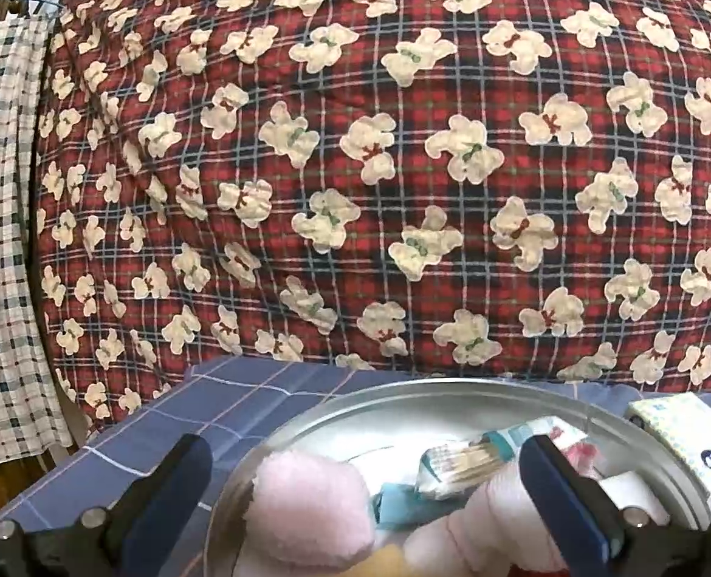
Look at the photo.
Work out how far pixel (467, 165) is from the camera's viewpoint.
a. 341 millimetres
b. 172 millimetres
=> a
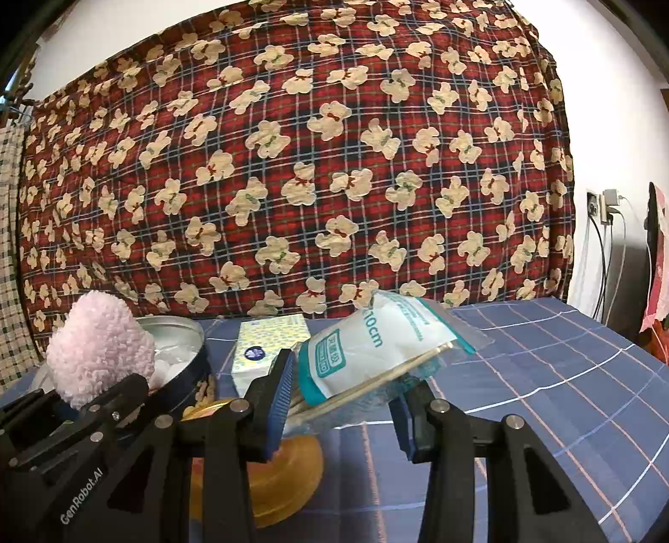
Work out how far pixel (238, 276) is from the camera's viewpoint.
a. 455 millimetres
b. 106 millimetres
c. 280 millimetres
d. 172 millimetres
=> a
